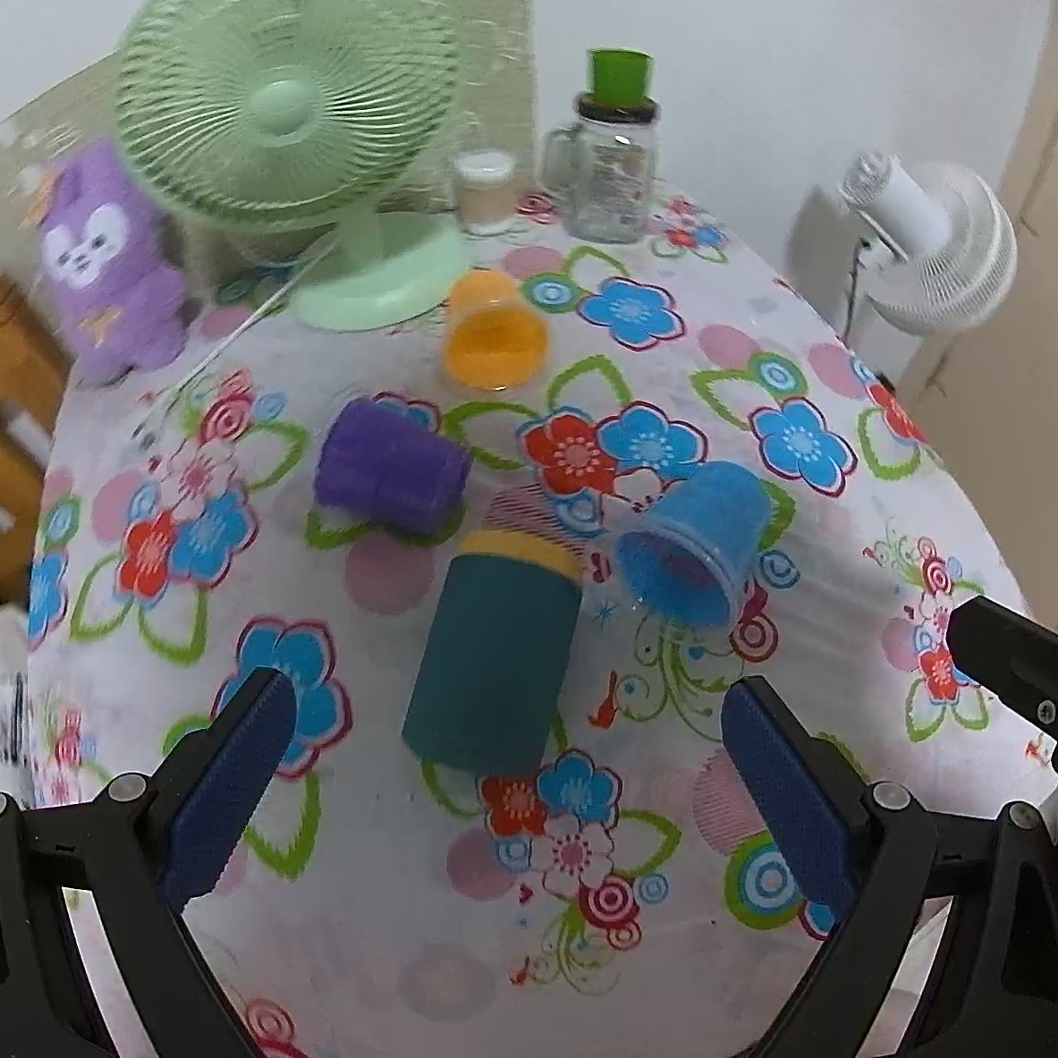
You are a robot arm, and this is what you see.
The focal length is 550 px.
Operator: To bring the blue cup at pixel (693,545) to the dark teal cup at pixel (496,652), should the robot move it toward the left or the right side of the image?
Robot: Left.
Operator: The blue cup at pixel (693,545) doesn't move. Which way, right or left, does the purple cup at pixel (393,464) need to travel in the image to reach it?
Robot: Right.
Operator: To get to the dark teal cup at pixel (496,652), which way along the depth axis does the orange cup at pixel (496,334) move, closer to the camera or farther from it?
Robot: Closer.
Operator: Is the dark teal cup at pixel (496,652) wider than a width of 3 cm?
Robot: Yes.
Operator: relative to the purple cup at pixel (393,464), is the dark teal cup at pixel (496,652) down or up in the photo
Robot: Down.
Operator: In the image, is the orange cup at pixel (496,334) up or down from the blue cup at pixel (693,545)?
Robot: Up.
Operator: With the blue cup at pixel (693,545) as the destination, does the orange cup at pixel (496,334) travel closer to the camera or farther from the camera?
Robot: Closer.
Operator: Which way must the orange cup at pixel (496,334) move to reach the blue cup at pixel (693,545), left or right?
Robot: Right.
